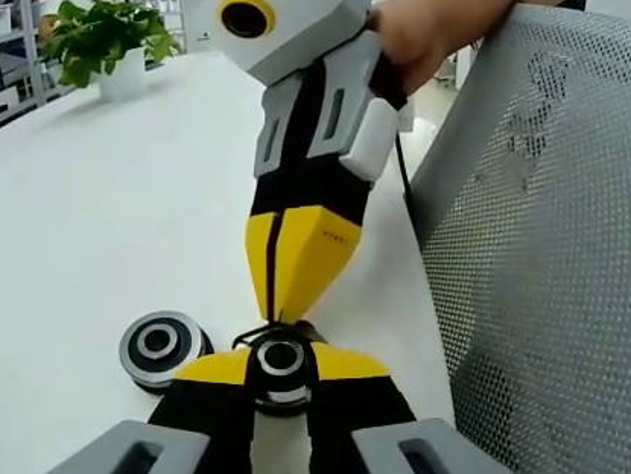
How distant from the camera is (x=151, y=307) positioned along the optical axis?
169 mm

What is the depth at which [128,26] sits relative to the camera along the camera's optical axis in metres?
0.542

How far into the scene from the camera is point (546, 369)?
4.53 inches

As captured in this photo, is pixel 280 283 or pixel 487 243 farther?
pixel 487 243

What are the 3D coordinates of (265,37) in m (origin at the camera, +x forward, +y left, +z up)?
(0.131, 0.023, 0.095)

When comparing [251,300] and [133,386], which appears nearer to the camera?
[133,386]

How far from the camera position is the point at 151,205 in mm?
256

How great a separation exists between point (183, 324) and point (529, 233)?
7.38 inches

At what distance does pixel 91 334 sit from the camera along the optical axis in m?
0.148

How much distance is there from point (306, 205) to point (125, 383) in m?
0.125

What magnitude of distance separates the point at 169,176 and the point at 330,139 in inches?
9.20

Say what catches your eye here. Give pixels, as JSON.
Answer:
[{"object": "grey mesh chair", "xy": [604, 287]}]

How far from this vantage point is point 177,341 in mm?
129

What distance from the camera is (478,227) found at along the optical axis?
19.0 cm

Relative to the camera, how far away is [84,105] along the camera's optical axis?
69.4 centimetres

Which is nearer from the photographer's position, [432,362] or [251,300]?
[432,362]

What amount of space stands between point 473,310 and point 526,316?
0.121ft

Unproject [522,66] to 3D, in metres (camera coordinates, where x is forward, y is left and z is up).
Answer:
(0.167, -0.148, 0.113)
